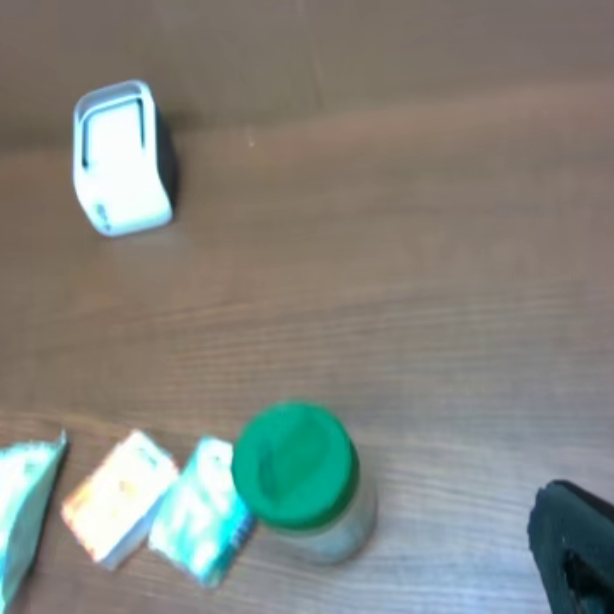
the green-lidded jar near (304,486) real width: 0.06 m
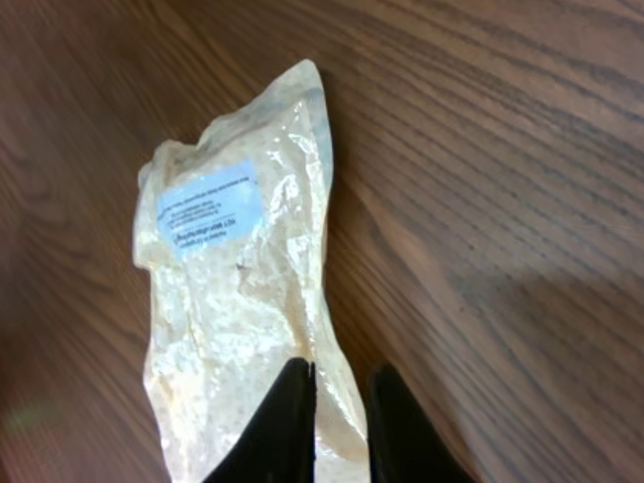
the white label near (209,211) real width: 0.03 m
